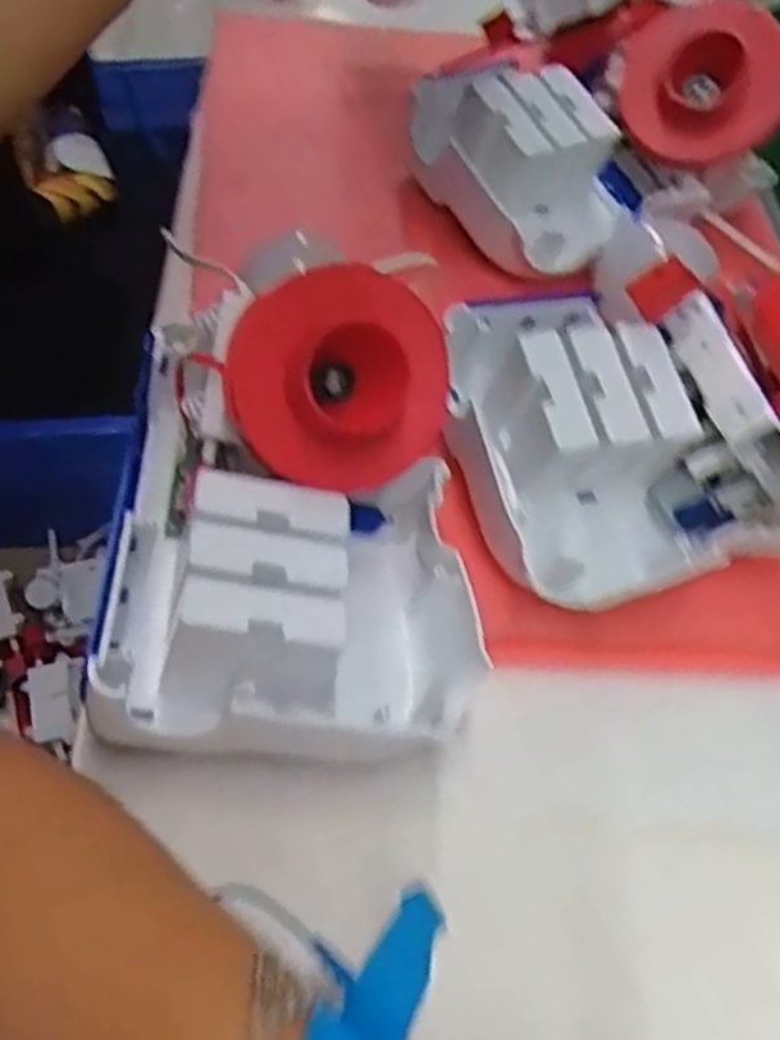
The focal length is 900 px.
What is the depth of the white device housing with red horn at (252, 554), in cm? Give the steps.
Edge pixels: (235, 286), (232, 752)
Actual size ≈ 18.1 cm
Size in pixels = √((235 − 232)² + (752 − 286)²) = 466 px
Distance = focal length × actual size / size in pixels = 900 × 18.1 / 466 = 35.0 cm
